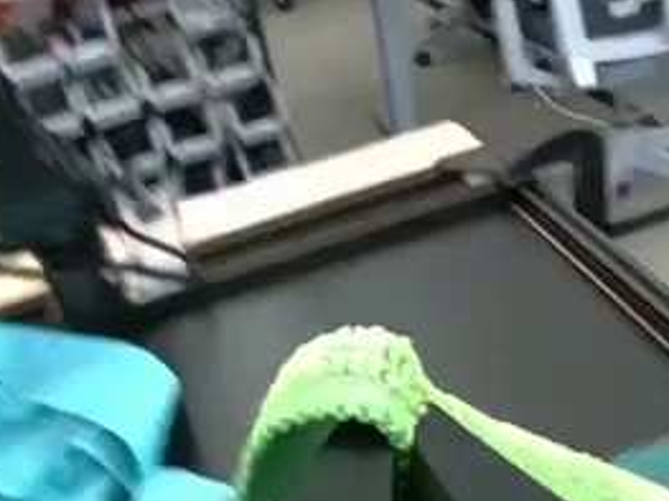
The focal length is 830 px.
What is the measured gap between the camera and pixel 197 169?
2.294 meters

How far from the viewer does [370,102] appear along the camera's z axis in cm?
305.0

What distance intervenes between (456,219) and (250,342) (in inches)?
8.36

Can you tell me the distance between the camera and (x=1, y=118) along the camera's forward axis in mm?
534

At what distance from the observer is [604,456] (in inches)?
18.26

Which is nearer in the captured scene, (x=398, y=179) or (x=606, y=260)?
(x=606, y=260)

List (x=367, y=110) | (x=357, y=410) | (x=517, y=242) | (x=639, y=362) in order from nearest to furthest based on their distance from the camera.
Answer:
(x=357, y=410) < (x=639, y=362) < (x=517, y=242) < (x=367, y=110)

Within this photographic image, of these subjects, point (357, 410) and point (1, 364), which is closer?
point (357, 410)

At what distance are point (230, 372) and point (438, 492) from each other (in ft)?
1.712

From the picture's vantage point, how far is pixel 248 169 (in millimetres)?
2343

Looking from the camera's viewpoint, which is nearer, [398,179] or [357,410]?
[357,410]

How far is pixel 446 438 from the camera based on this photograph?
0.090 metres

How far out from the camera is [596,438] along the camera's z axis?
476 mm

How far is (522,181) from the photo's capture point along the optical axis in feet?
2.288

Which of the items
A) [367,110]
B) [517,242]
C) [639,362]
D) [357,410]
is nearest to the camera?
[357,410]

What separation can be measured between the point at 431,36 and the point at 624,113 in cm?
127.1

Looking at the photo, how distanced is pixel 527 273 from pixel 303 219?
7.99 inches

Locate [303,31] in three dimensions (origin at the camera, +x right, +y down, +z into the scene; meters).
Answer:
(-0.149, -1.027, 3.955)

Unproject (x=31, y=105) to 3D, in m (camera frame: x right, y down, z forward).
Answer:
(-0.771, -0.366, 2.091)

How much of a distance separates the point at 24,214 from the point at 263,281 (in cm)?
19.6

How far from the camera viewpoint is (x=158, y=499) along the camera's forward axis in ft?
1.483

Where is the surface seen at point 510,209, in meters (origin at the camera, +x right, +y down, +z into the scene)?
(0.148, -0.033, 0.705)

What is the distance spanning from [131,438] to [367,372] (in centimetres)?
41.2
